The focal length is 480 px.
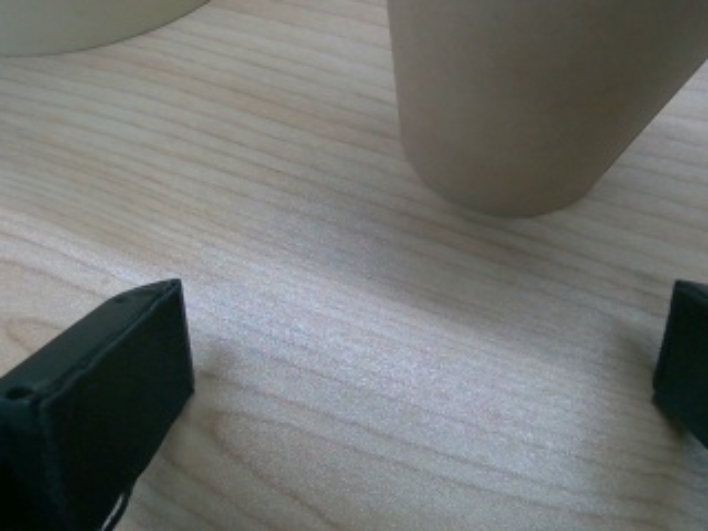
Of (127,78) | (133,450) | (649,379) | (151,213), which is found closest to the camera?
(133,450)

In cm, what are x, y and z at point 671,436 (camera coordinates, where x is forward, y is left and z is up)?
(9.1, -6.2, -3.4)

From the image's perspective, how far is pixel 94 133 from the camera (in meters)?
0.133

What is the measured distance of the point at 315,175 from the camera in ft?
0.402

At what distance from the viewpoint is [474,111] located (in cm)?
8.4

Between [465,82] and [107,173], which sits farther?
[107,173]

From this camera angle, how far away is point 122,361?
0.216ft

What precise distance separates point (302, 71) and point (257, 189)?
0.041 m

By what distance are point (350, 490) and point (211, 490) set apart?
27mm

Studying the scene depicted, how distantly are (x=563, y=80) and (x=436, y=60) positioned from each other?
21 mm

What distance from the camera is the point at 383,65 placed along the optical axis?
13.8 centimetres

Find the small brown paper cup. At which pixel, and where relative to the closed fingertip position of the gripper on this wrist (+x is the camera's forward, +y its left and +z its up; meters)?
(540, 91), offset (-0.038, -0.015, 0.034)

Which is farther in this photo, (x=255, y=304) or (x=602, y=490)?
(x=255, y=304)

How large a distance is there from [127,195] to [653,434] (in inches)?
5.14

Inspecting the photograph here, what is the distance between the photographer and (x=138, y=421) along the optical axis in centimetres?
7.0

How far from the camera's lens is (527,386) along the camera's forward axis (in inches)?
3.80

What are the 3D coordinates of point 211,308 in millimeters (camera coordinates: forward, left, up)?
(109, 32, -10)

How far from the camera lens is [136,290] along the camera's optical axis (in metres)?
0.079
